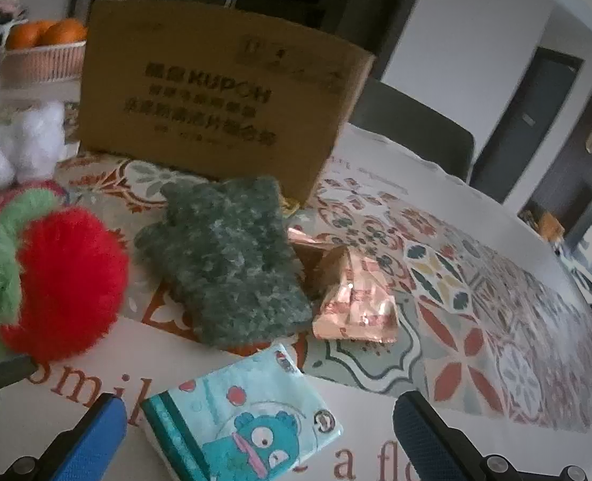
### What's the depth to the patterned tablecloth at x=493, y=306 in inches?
12.4

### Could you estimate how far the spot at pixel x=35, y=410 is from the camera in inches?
3.8

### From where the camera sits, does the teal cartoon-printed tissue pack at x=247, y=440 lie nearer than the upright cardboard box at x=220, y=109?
Yes

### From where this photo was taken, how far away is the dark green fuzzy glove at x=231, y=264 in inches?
6.9

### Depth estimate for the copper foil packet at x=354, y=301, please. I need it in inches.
7.6

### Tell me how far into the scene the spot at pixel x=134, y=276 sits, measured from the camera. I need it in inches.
7.0

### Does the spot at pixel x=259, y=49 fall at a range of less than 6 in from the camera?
No

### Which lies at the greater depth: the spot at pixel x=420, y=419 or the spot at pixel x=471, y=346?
spot at pixel x=471, y=346

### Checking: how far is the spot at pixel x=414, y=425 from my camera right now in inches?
3.4

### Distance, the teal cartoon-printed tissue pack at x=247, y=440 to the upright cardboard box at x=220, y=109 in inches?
9.2

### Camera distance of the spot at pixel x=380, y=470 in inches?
5.4

